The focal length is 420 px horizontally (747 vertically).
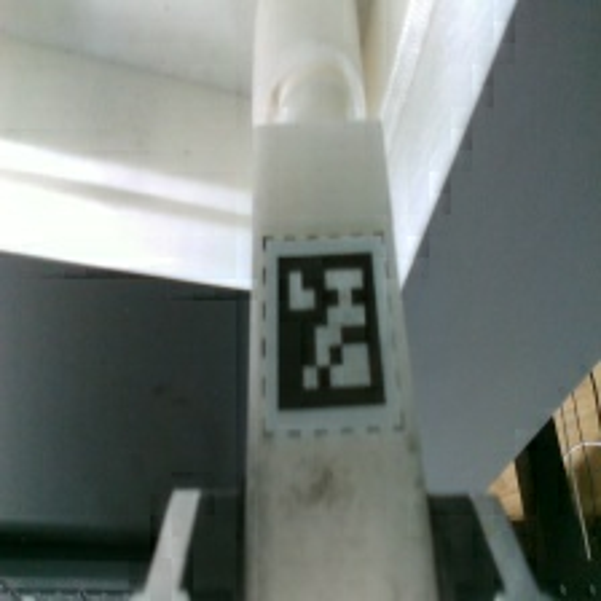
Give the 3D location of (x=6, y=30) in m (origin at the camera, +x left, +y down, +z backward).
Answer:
(0.096, -0.048, -0.136)

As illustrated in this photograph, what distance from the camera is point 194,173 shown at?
5.41 inches

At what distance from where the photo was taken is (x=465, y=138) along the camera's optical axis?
6.71 inches

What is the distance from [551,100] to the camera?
6.40 inches

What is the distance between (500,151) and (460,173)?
0.02 metres

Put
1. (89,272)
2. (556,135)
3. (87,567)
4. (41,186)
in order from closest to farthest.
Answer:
(41,186) < (556,135) < (89,272) < (87,567)

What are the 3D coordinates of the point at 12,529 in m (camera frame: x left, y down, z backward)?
(0.243, 0.110, -0.352)

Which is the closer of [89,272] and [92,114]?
[92,114]

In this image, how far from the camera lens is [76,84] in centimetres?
13.8

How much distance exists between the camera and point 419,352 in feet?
0.82

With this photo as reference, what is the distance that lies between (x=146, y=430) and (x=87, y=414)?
0.04 metres

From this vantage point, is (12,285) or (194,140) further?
(12,285)

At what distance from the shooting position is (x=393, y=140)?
5.12 inches

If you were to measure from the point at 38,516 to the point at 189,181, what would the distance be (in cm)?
29.4

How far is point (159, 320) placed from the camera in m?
0.22

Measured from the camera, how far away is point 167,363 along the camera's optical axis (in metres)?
0.24

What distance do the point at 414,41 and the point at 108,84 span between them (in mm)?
98

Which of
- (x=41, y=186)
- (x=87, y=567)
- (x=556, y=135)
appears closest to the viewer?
(x=41, y=186)

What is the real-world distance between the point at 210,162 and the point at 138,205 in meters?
0.03

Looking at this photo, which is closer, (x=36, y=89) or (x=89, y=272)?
(x=36, y=89)

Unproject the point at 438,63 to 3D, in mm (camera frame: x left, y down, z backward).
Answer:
(-37, -36, -117)

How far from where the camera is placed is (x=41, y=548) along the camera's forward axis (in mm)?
354

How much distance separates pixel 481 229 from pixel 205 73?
130 millimetres
